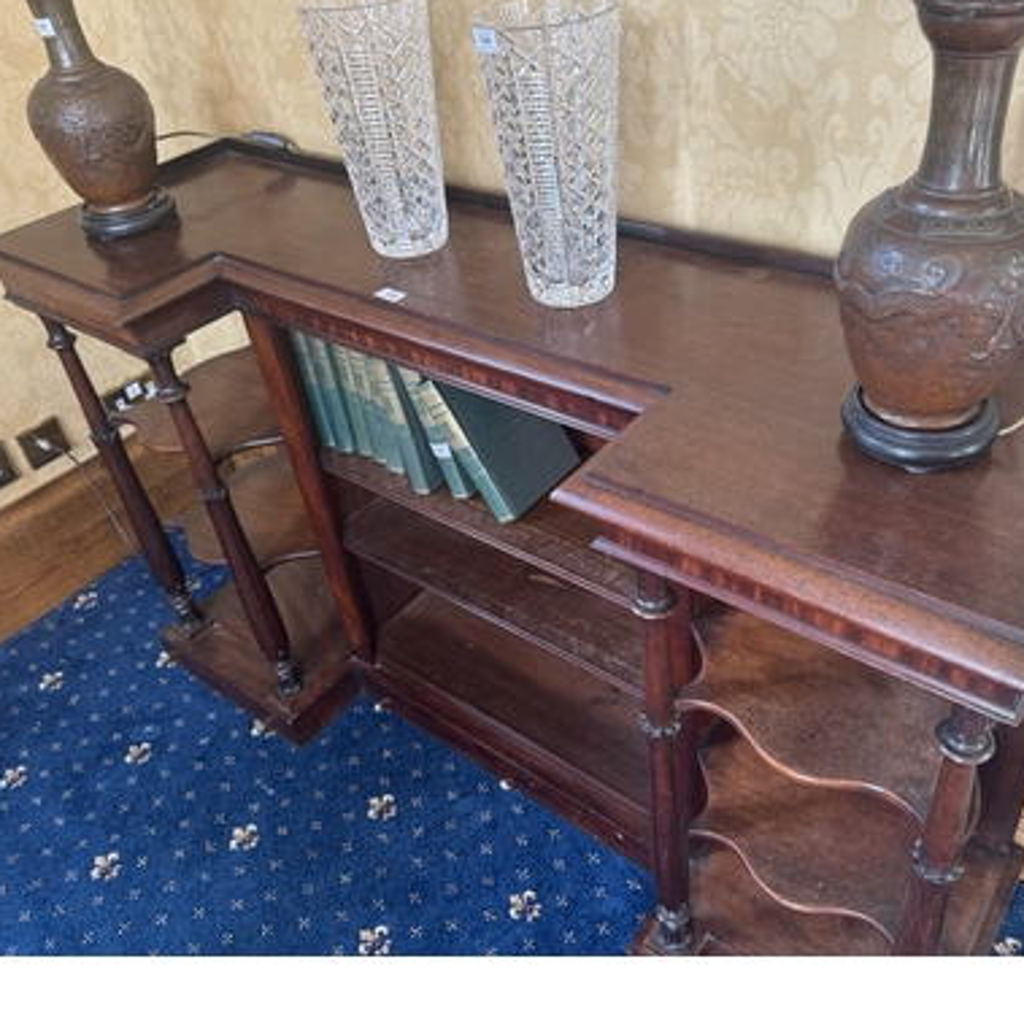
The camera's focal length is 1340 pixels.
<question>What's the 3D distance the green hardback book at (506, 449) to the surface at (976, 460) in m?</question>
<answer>0.68 m</answer>
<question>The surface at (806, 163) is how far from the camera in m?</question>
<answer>1.51 m</answer>
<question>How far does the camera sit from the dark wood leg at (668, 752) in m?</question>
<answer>1.50 m</answer>
